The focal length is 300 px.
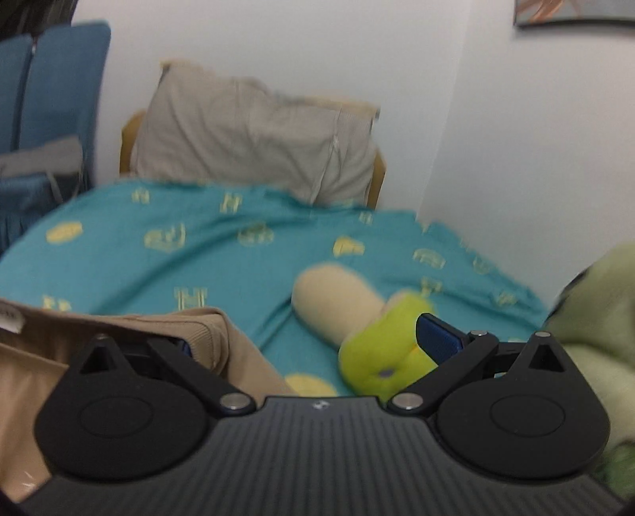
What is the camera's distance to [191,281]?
0.347m

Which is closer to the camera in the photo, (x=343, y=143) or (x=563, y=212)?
(x=563, y=212)

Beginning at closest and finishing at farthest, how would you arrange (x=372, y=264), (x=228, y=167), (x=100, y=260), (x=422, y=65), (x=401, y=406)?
(x=401, y=406)
(x=100, y=260)
(x=372, y=264)
(x=228, y=167)
(x=422, y=65)

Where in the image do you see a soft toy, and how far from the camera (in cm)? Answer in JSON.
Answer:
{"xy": [357, 318], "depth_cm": 27.6}

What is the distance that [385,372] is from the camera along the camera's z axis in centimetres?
24.1

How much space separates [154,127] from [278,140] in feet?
1.157

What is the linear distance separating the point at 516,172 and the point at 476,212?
20.4 centimetres

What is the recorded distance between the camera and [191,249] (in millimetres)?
401

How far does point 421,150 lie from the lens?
3.394ft

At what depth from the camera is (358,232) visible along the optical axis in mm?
682

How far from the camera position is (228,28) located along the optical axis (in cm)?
73.9

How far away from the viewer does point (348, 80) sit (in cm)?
88.4

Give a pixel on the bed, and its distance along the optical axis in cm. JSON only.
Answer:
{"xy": [159, 254], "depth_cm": 36.5}

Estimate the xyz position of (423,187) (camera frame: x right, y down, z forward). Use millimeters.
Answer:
(393, -235, 1099)

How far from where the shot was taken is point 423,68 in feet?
2.951

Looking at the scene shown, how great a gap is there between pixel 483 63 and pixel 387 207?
67.5cm

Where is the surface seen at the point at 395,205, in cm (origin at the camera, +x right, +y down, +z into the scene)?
(27.8, -16.0, 109.9)

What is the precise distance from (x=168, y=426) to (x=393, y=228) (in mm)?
760

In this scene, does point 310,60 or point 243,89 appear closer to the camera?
point 243,89
